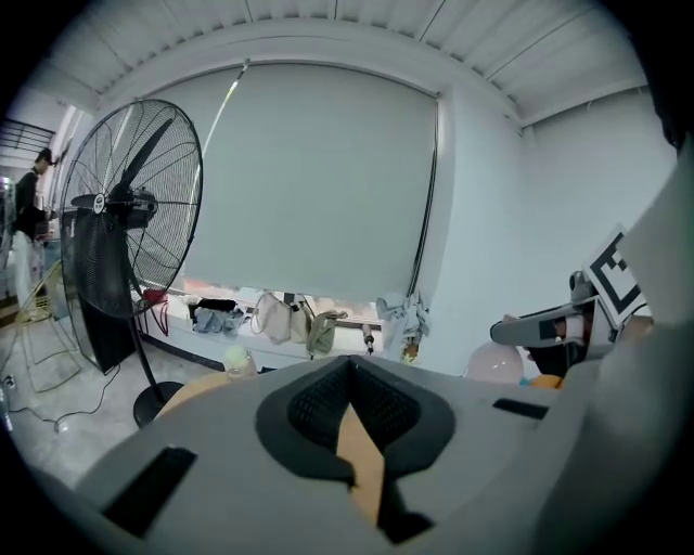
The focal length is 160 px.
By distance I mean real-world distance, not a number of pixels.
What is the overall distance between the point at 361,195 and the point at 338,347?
3.297 ft

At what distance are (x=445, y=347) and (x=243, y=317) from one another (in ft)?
4.800

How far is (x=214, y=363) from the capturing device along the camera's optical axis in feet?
2.940

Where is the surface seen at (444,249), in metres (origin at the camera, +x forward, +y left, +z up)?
(0.942, -0.615, 0.172)

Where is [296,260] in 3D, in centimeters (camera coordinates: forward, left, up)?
(105.4, 33.3, 10.8)

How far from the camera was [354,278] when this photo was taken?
1146 mm

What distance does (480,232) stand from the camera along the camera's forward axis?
3.106 ft

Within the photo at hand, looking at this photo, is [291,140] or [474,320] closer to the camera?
[291,140]

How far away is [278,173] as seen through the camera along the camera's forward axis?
0.915 metres

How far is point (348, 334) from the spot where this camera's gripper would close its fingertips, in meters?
1.117

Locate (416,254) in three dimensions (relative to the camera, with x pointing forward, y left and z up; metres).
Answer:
(1.190, -0.536, 0.175)

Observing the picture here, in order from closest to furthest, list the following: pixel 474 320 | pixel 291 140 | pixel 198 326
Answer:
pixel 198 326, pixel 291 140, pixel 474 320

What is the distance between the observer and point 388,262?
1.166 m

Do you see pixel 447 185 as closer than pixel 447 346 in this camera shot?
Yes

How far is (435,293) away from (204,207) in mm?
1660

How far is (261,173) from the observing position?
89.7cm

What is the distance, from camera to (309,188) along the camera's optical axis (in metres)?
0.969

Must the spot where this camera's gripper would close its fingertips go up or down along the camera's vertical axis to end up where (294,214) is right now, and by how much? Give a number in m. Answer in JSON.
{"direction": "up", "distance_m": 0.459}

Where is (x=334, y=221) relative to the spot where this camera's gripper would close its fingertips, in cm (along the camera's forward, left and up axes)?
(93.1, 8.9, 41.7)

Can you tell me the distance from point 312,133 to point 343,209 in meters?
0.584

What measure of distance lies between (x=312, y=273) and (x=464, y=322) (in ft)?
3.890

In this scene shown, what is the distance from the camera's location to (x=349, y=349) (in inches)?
38.39

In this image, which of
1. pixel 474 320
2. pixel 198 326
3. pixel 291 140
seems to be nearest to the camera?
pixel 198 326

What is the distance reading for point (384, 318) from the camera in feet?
3.446

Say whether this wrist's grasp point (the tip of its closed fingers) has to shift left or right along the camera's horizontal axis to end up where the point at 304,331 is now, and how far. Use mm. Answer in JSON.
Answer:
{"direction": "left", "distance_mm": 256}

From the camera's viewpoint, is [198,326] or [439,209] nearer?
[198,326]

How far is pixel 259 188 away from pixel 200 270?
721 millimetres
